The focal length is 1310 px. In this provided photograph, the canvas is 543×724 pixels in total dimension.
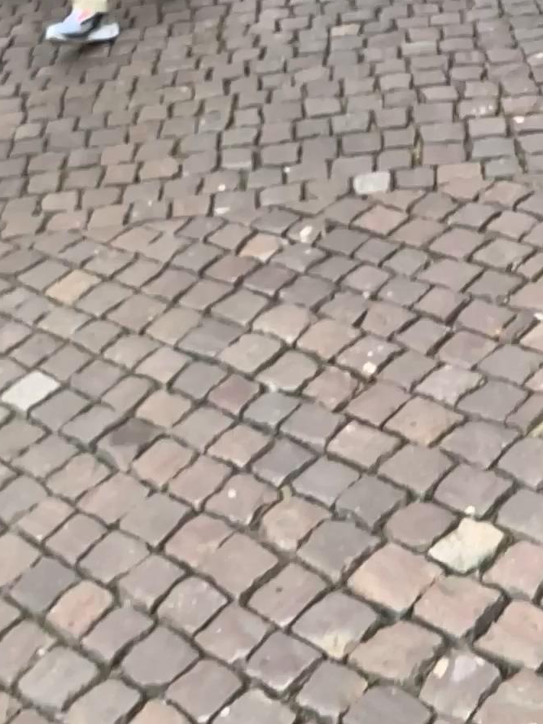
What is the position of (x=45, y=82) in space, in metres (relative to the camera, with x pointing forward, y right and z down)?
(3.90, -0.69, -0.85)

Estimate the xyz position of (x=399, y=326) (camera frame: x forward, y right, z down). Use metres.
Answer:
(2.55, 0.25, -0.07)

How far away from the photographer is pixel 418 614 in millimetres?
1956

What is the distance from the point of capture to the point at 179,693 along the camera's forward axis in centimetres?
191

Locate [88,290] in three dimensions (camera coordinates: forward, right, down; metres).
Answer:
(2.85, -0.40, -0.15)

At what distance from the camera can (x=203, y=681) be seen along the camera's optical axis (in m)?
1.92

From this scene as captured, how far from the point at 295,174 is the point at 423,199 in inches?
13.8

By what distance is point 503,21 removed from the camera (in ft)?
12.3

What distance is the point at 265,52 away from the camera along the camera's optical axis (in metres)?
3.79

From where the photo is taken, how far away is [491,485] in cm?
215

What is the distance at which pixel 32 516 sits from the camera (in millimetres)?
2267

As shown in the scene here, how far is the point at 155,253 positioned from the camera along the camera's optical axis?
9.61 feet

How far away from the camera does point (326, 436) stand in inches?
91.3
